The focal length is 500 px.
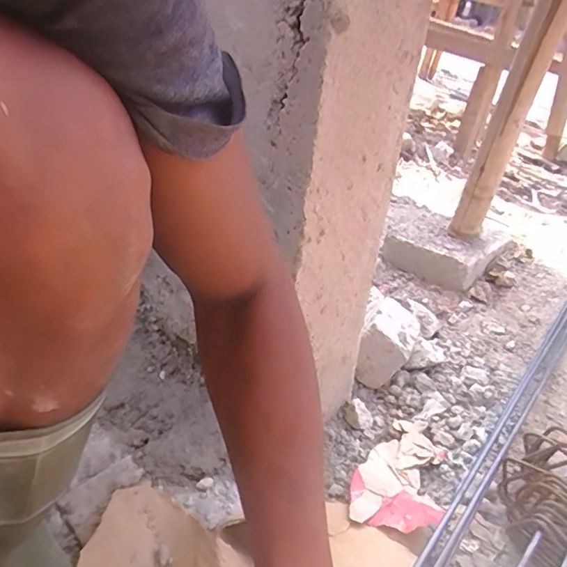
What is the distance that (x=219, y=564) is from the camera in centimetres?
44.8

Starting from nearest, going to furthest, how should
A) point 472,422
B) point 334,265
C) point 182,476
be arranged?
point 334,265 < point 182,476 < point 472,422

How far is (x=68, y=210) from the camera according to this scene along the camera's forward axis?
165mm

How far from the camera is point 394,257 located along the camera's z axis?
3.171 ft

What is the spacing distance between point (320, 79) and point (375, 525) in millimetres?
440

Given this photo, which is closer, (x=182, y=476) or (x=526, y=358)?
(x=182, y=476)

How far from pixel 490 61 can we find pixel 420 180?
348 millimetres

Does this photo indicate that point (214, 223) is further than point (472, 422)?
No

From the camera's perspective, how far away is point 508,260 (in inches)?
36.72

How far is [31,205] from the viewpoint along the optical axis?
157 millimetres

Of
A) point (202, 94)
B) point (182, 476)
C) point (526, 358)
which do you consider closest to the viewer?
point (202, 94)

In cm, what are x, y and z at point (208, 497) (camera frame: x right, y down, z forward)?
(-8.0, 22.9, 53.4)

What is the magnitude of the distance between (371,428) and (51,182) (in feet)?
1.93

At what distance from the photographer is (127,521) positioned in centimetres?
49.0

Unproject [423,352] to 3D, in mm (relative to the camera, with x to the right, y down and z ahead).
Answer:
(210, 104, 745)

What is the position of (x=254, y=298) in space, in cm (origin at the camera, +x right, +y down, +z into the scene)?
(-1.8, 0.9, 30.5)

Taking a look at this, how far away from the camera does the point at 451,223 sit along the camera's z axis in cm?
95.7

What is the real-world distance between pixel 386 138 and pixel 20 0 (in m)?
0.34

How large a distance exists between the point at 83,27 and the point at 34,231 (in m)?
0.07

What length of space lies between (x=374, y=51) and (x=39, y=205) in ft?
1.02

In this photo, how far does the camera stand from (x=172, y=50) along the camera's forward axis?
0.19 meters

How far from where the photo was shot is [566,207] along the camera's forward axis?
4.323ft

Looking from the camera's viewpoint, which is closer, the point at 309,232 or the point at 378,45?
the point at 378,45
